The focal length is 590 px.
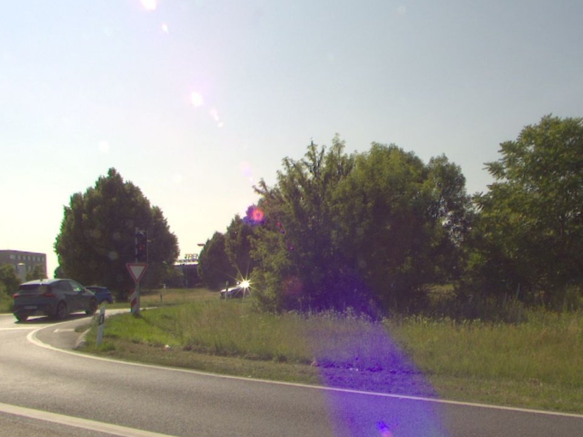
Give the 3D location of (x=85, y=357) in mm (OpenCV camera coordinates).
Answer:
(-4467, 2896, 12821)

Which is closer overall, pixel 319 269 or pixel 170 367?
pixel 170 367

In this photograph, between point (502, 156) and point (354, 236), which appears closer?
point (354, 236)

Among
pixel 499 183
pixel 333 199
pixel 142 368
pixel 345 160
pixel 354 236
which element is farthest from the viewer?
pixel 499 183

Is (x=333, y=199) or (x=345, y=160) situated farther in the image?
(x=345, y=160)

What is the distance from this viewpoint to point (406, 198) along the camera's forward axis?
74.2 ft

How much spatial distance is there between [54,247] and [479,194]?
3300 centimetres

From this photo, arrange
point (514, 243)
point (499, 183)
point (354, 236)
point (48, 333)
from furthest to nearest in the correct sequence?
point (499, 183), point (514, 243), point (354, 236), point (48, 333)

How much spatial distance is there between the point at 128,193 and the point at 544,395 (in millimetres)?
44782

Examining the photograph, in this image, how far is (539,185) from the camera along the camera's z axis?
32368mm

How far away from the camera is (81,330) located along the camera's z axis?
17926 mm

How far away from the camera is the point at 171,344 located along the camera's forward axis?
601 inches

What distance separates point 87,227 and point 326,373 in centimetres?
4049

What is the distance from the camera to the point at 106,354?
1334 centimetres

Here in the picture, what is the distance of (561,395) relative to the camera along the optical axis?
26.9ft

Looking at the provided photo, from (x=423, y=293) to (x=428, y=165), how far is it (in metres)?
9.36

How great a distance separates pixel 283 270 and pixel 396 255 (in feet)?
16.2

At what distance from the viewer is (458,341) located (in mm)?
12753

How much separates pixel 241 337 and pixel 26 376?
6.40 metres

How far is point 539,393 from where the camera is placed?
828 centimetres

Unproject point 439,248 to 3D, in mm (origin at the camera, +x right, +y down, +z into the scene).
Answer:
(7187, 1409, 28528)

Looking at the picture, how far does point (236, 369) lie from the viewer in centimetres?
1055

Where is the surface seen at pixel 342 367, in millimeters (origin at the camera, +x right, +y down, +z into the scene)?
(1000, 2760, 11179)
